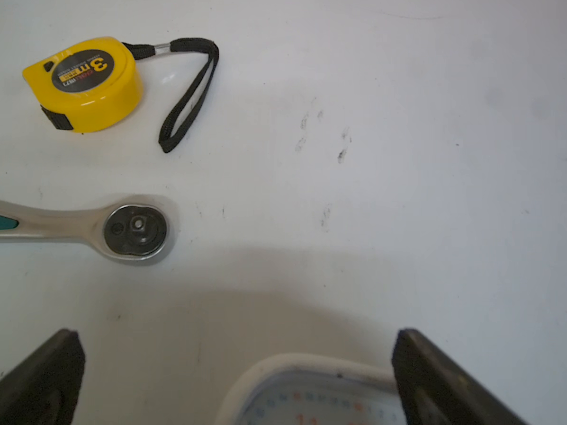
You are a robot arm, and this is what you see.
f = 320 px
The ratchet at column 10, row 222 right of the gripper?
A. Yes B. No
B.
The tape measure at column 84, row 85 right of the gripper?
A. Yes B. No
B.
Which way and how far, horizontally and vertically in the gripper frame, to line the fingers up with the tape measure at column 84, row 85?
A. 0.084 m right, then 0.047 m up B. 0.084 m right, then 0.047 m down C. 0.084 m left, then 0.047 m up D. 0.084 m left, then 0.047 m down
C.
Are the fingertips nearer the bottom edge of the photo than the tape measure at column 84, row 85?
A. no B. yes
B.
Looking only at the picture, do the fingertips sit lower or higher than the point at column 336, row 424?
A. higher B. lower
A.
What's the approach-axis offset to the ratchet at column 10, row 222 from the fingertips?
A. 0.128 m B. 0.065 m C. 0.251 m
B.
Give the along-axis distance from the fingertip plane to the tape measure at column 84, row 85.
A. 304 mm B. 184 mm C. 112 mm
C.
